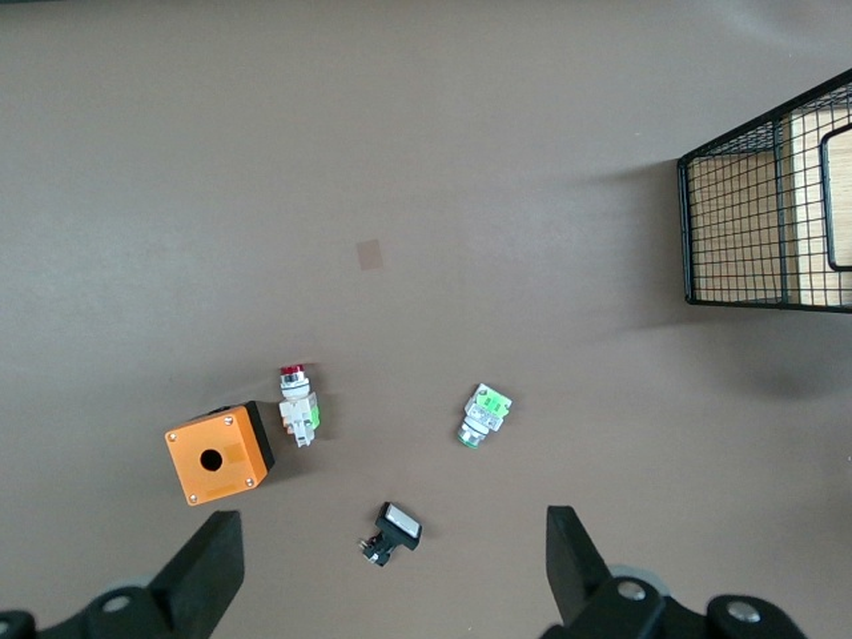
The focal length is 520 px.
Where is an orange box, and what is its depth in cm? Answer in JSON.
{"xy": [220, 451], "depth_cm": 49.9}
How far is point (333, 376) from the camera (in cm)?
55.9
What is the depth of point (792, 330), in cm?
56.5
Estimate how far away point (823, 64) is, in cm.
54.5
